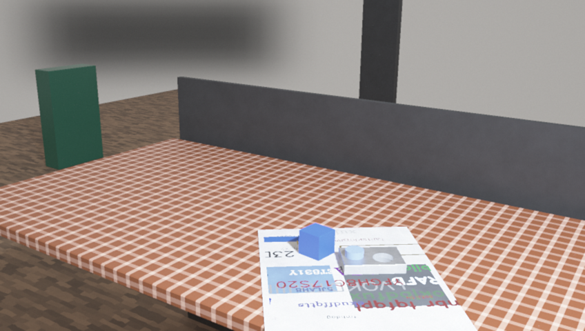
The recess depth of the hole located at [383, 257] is 1cm.
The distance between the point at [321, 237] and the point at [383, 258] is 12cm.
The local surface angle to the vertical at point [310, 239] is 0°.
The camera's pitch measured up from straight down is 73°.
